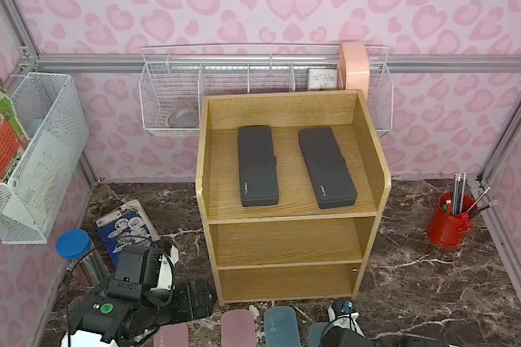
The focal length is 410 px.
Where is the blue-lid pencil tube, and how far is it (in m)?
(86, 267), 0.875 m
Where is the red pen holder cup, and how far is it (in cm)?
(452, 217), 102.3 cm
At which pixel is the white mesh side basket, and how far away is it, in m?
(23, 208), 0.736 m
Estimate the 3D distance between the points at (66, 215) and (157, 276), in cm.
67.2
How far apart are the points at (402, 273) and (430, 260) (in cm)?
9.0
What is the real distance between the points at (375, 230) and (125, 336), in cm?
47.2
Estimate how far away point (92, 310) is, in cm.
53.5
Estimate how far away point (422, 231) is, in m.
1.11
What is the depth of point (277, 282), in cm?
98.8
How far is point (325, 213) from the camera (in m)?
0.73
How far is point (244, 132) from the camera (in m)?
0.85
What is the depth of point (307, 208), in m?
0.74
